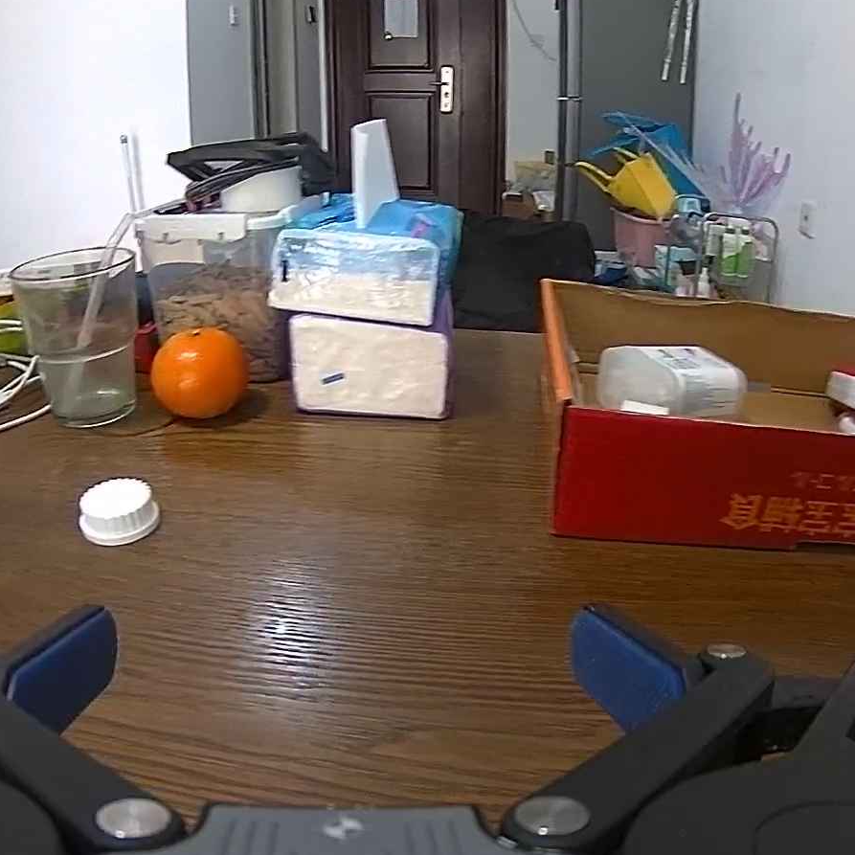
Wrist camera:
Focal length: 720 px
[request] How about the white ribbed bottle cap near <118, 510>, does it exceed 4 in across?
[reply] No.
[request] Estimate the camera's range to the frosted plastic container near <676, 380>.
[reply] 16.4 in.
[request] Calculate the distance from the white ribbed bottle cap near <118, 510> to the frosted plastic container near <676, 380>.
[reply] 13.3 in.
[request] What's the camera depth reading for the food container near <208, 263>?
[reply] 19.4 in.
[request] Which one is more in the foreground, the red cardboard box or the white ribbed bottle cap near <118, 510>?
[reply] The red cardboard box.
